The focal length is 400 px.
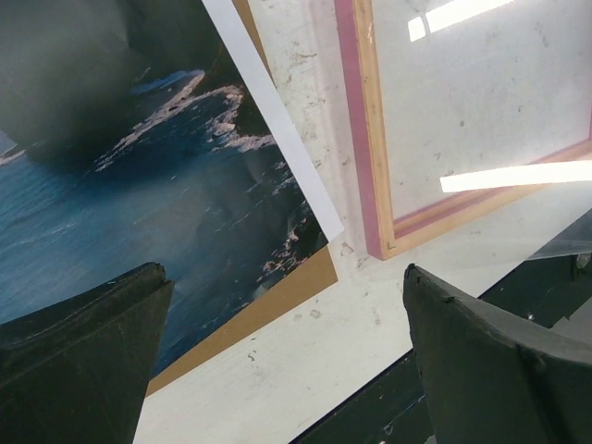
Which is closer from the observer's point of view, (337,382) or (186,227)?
(186,227)

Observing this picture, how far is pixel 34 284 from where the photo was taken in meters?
0.228

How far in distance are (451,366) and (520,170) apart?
14.72 inches

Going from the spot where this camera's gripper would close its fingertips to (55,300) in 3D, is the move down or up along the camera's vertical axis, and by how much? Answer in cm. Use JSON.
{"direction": "down", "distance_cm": 2.8}

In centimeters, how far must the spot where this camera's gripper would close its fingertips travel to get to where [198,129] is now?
13.6

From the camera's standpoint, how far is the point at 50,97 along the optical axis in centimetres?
20.8

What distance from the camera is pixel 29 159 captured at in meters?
0.211

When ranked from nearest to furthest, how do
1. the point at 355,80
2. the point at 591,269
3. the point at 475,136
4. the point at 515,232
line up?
the point at 355,80 → the point at 475,136 → the point at 515,232 → the point at 591,269

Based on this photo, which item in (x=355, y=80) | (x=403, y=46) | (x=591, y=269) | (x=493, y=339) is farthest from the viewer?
(x=591, y=269)

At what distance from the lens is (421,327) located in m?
0.125

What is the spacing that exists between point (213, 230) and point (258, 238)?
3.4 cm

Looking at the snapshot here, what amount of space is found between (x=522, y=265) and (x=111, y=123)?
1.456 ft

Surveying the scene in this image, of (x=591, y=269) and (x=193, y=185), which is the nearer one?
(x=193, y=185)

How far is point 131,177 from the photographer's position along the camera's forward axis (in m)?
0.237

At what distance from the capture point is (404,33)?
30.2 cm

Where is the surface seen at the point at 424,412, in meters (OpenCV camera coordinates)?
(0.141, 0.209, 0.434)

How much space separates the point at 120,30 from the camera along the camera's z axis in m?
0.215

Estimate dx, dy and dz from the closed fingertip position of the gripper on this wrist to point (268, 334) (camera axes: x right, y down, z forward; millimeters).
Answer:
(-17, 71, 168)

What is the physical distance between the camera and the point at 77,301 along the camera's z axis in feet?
0.335

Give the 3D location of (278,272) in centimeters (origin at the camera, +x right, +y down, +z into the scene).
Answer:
(-1.3, 3.8, 30.1)

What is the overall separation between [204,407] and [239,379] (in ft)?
0.108

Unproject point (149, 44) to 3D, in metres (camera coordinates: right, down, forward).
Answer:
(-0.082, -0.099, 0.223)

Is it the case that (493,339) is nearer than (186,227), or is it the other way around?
(493,339)

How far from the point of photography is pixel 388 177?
0.308 m

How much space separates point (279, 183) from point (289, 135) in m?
0.034

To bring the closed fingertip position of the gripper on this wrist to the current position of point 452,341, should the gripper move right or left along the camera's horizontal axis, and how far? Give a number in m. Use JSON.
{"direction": "right", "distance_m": 0.044}

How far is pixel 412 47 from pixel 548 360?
295 mm
